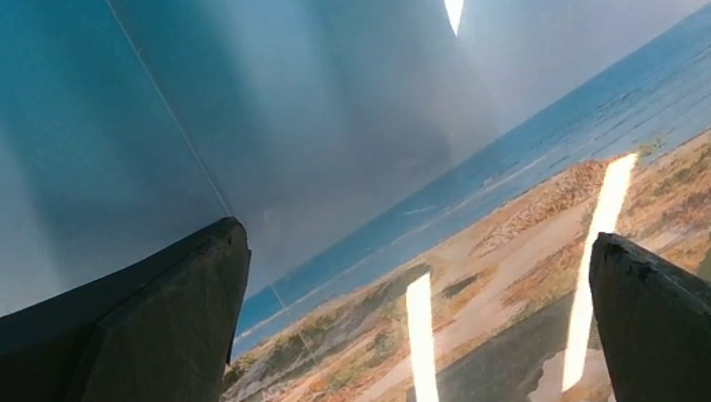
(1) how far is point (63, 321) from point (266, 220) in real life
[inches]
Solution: 2.9
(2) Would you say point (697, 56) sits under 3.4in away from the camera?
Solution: no
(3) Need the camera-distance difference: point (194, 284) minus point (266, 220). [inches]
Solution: -1.5
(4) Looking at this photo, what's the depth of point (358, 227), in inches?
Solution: 6.7
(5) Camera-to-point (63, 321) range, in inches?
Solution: 3.5
